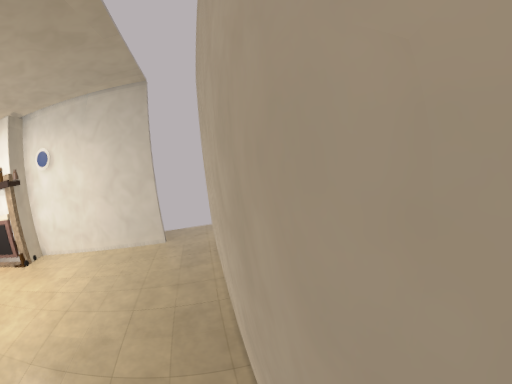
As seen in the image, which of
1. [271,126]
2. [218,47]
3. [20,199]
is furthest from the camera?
[20,199]

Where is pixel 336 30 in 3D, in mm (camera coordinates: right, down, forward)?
(47, -94, 102)

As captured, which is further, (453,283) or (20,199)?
(20,199)

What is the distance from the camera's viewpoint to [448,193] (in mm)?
62

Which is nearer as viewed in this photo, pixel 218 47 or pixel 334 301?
pixel 334 301

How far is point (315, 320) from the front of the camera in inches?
7.49

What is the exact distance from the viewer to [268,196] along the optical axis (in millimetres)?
292

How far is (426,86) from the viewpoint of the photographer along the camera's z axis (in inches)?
2.43

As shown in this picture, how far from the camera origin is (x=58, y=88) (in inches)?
96.44

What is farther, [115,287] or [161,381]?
[115,287]

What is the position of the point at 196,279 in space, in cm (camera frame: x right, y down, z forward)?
(-70.8, 104.1, 248.6)

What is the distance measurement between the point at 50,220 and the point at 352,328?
5.206 meters

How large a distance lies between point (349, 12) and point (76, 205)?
15.559 ft

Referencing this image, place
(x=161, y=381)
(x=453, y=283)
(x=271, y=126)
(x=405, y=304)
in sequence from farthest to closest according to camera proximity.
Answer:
(x=161, y=381) → (x=271, y=126) → (x=405, y=304) → (x=453, y=283)

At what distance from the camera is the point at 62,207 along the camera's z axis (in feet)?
10.631

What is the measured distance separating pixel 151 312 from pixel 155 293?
1.208ft

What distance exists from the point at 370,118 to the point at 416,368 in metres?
0.132

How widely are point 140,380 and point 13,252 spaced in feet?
14.056

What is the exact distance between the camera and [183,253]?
130.41 inches

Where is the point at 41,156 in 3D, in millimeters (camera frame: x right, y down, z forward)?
(-4182, -692, 2949)

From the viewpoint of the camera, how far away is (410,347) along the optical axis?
7.6 centimetres

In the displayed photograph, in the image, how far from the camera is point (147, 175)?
3.642m

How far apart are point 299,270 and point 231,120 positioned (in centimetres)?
37.3
